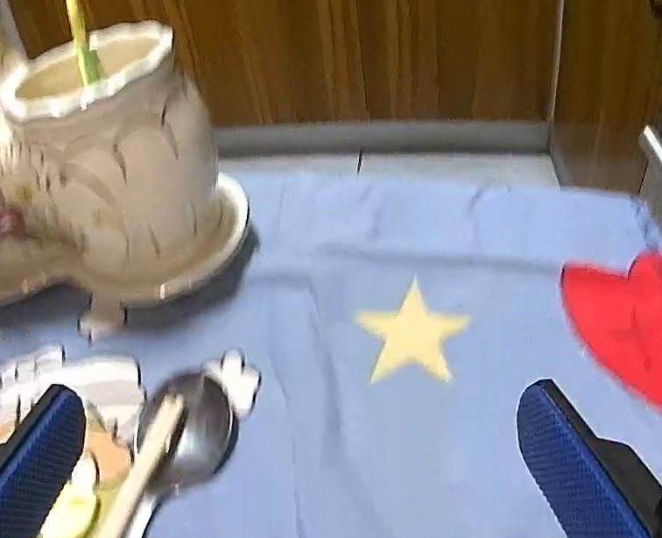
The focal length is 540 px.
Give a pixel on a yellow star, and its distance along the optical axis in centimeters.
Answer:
(412, 334), 23.3 centimeters

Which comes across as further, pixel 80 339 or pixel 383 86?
pixel 383 86

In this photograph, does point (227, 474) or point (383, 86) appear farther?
point (383, 86)

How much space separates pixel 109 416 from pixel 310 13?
3.148 ft

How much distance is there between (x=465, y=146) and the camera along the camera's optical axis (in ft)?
3.880

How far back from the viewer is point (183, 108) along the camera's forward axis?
21.4cm

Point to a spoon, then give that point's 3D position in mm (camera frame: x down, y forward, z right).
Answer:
(198, 430), at (64, 202, -52)

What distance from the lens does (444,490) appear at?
0.181m

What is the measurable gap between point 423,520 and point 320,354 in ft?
0.284

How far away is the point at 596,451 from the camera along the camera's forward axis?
83 millimetres

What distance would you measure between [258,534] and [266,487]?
1.9 centimetres

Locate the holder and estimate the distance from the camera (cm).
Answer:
(75, 167), 19.3 cm

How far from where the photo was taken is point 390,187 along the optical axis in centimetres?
30.2

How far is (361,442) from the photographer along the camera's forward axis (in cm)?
19.9

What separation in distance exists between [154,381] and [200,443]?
0.150 feet

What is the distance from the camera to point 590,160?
842mm

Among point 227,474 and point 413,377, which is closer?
point 227,474

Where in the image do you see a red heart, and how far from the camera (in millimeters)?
[636,325], 218 millimeters

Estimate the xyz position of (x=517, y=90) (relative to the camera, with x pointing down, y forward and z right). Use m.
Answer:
(-0.373, 1.055, 0.402)

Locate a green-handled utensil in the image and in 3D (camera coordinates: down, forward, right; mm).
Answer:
(80, 36), at (-112, 224, -121)

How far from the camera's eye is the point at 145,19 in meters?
1.015

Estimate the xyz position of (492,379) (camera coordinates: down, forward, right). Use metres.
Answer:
(0.046, 0.211, 0.066)
